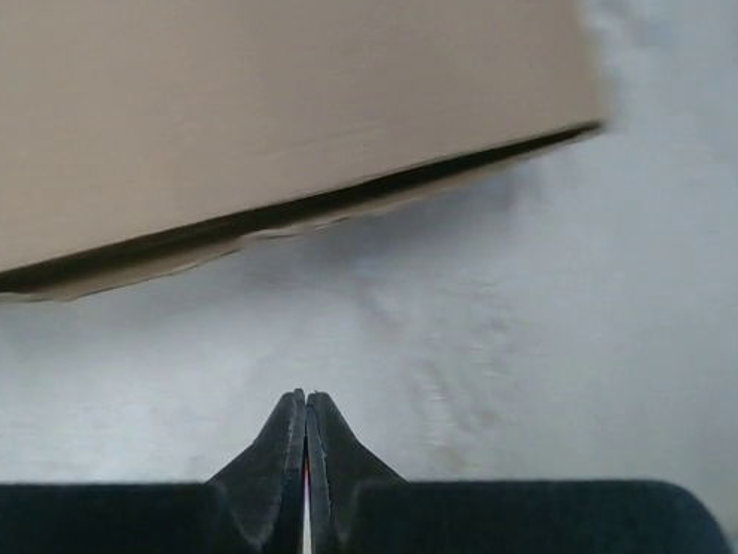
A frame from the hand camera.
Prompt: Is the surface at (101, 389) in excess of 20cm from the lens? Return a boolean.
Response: true

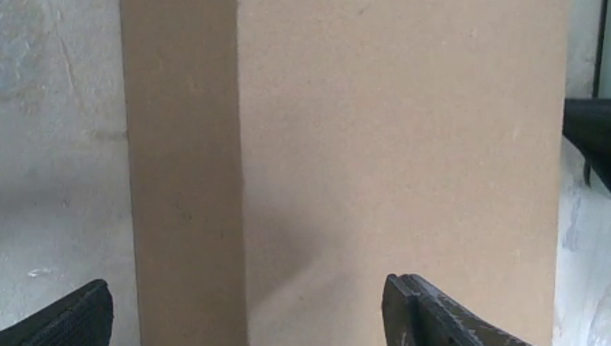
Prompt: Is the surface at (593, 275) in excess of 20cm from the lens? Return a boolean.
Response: true

